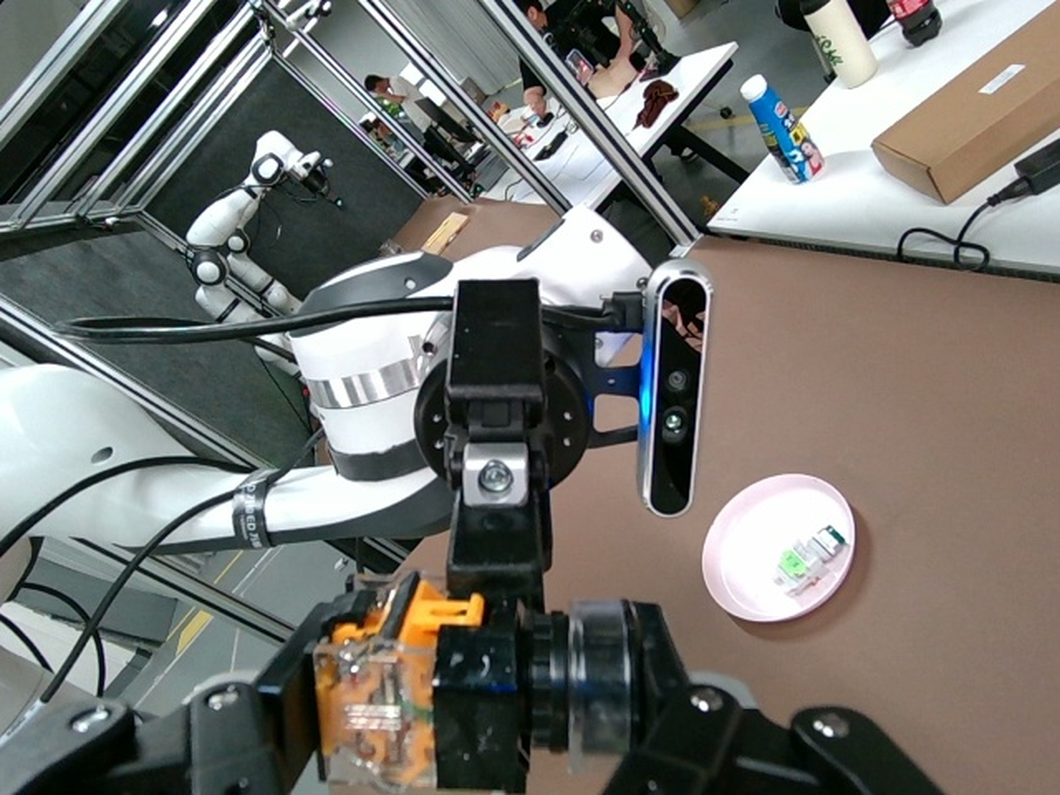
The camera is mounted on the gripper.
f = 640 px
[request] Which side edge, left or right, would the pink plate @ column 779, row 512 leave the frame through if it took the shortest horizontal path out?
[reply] right
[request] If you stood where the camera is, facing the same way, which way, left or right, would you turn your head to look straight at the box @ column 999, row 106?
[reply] right
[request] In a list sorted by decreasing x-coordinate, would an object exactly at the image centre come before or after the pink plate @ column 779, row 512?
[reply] after
